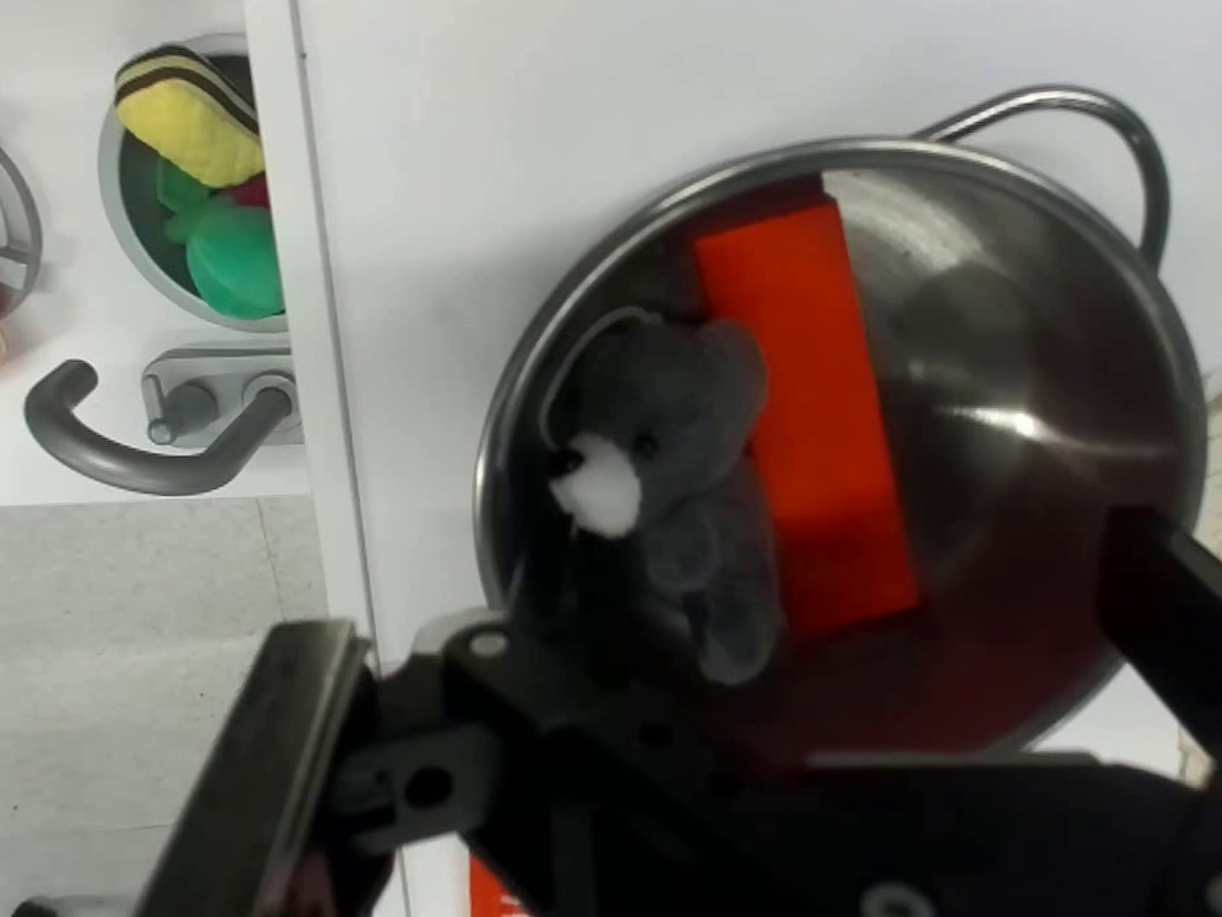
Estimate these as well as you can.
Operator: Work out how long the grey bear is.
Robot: 5.6 centimeters.
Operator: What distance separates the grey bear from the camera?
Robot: 15.9 centimeters.
